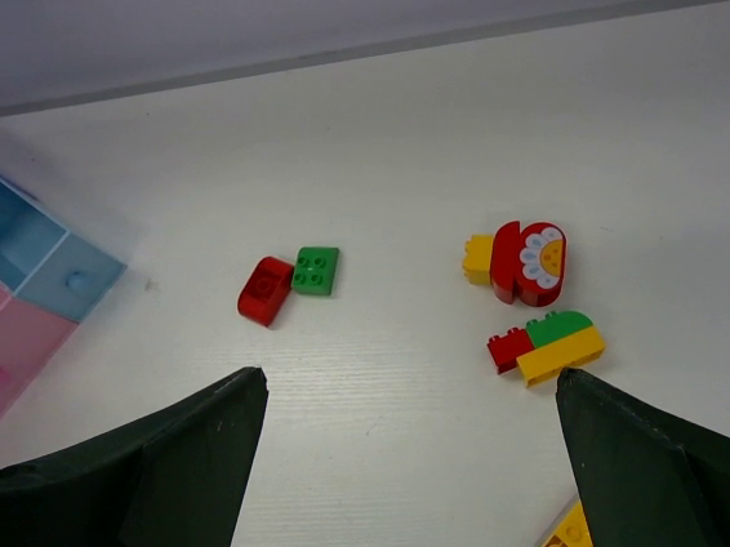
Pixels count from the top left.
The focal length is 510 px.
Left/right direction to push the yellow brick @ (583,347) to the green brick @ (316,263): left.
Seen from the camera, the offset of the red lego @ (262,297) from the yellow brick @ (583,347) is 10.3 in to the left, 1.5 in up and 3.4 in forward.
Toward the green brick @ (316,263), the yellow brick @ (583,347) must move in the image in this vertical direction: up.
